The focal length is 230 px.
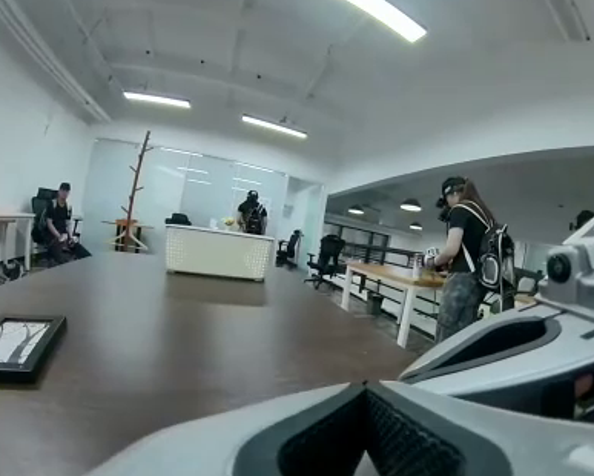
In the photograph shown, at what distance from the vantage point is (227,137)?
5078mm

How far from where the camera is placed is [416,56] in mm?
2378

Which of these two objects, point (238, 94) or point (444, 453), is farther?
point (238, 94)

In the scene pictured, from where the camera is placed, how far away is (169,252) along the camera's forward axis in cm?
73.4

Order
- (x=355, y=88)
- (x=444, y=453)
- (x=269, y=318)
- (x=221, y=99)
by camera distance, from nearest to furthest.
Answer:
(x=444, y=453)
(x=269, y=318)
(x=355, y=88)
(x=221, y=99)

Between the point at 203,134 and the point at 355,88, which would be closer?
the point at 355,88

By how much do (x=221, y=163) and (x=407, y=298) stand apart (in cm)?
474.4

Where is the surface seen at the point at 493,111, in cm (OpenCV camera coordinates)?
(204.1, -152.8, 184.4)

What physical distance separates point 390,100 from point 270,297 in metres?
4.159

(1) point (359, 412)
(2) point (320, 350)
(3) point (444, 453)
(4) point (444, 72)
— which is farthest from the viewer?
(4) point (444, 72)

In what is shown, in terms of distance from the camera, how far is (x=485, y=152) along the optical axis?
6.382 ft

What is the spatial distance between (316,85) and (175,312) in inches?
178.77

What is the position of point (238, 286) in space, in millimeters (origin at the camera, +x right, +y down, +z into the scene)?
(-172, 137, 686)

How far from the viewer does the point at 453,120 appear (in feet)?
7.852

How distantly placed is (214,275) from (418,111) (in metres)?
3.674

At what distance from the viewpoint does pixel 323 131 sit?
5.434 m

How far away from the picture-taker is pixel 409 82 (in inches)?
113.75

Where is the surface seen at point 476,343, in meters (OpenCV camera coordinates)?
(0.093, 0.056, 0.090)

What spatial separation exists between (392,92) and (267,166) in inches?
116.55

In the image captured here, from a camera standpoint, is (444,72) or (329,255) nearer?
(444,72)

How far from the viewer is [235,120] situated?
16.770ft

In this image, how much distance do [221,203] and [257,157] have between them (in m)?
1.243

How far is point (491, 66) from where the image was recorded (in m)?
1.766
